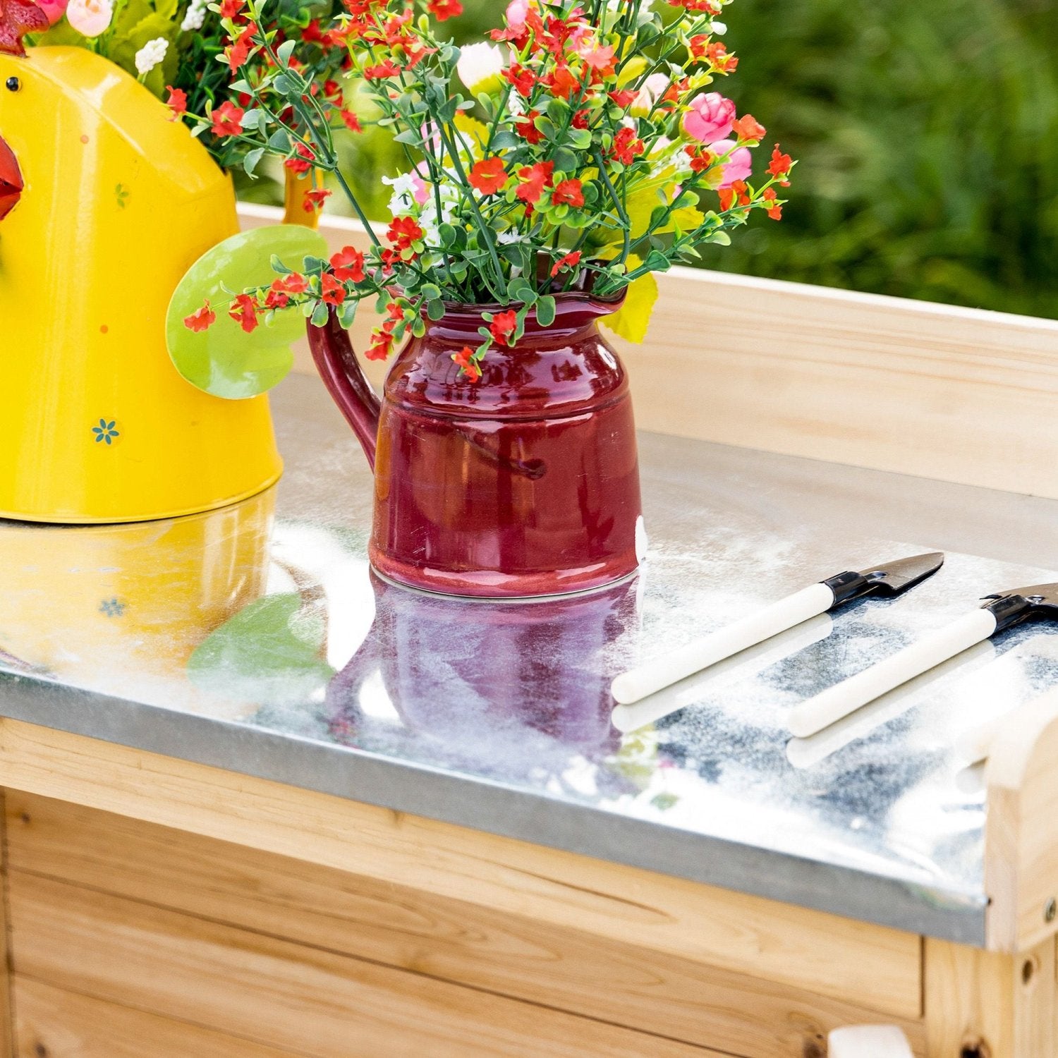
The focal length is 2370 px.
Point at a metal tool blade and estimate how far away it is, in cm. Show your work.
Pixel: (884, 578)
Edges: (834, 592), (943, 562)
Span in the image = √((943 - 834)² + (592 - 562)²) = 113 px
Actual span ≈ 5.9 cm
Distance = focal length · actual span / span in the image = 2370 · 5.9 / 113 = 123.7 cm
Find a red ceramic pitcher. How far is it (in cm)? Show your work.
Pixel: (496, 455)
Edges: (309, 338), (639, 544)
Span in the image = √((639 - 309)² + (544 - 338)²) = 389 px
Actual span ≈ 19.8 cm
Distance = focal length · actual span / span in the image = 2370 · 19.8 / 389 = 120.6 cm
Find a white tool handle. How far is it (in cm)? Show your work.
Pixel: (721, 643)
Edges: (615, 694), (833, 592)
Span in the image = √((833 - 615)² + (694 - 592)²) = 241 px
Actual span ≈ 11.6 cm
Distance = focal length · actual span / span in the image = 2370 · 11.6 / 241 = 114.1 cm
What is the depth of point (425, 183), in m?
1.176
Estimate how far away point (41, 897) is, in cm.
167.7
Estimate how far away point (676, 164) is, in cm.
117.6
